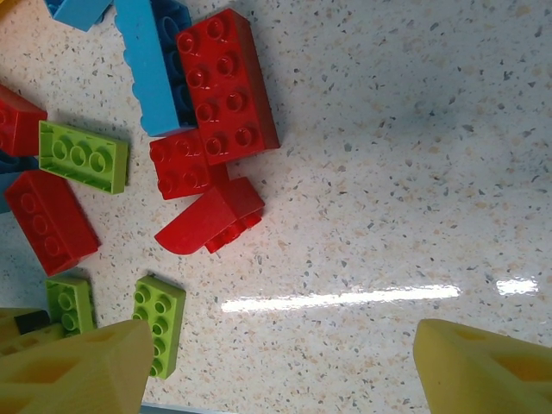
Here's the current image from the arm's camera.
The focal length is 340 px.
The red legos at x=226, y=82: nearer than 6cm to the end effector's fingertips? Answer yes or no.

no

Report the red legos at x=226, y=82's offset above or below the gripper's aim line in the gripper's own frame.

up by 5.7cm

